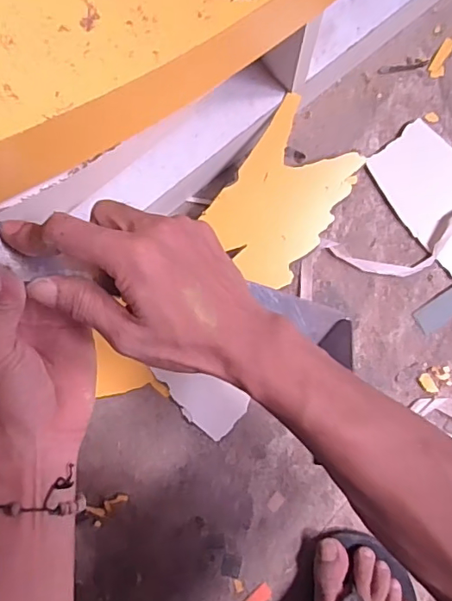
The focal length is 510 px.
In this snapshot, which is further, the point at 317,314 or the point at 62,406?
the point at 317,314

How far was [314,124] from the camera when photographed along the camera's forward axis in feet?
1.93

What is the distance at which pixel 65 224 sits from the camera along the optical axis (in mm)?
275

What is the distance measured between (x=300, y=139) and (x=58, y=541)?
0.47 meters

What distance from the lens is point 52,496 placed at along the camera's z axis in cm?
30.9

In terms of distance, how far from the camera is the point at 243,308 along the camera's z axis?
0.31 metres

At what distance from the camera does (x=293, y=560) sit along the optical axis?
539 millimetres

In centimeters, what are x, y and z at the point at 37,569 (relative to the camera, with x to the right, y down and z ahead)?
(-11.0, 15.8, 29.5)

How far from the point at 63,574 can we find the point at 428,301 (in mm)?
448

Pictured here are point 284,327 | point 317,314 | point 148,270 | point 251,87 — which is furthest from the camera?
point 251,87

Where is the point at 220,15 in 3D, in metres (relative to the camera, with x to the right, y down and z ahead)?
(-0.003, -0.163, 0.293)

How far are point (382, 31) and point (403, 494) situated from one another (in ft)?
1.71

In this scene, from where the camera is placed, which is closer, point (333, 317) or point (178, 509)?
point (333, 317)

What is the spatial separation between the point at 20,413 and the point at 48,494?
0.05 meters

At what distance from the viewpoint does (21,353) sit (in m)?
0.30

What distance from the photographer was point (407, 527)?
29.5 cm

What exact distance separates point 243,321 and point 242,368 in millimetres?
28

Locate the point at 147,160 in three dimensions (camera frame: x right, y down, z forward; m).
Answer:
(-0.081, -0.144, 0.523)

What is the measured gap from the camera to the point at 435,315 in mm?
566

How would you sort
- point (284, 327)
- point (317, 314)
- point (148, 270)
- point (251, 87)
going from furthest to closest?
point (251, 87) > point (317, 314) > point (284, 327) > point (148, 270)

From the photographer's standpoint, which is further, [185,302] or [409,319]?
[409,319]

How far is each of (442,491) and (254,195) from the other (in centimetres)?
35.1

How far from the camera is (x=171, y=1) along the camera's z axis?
0.29 meters
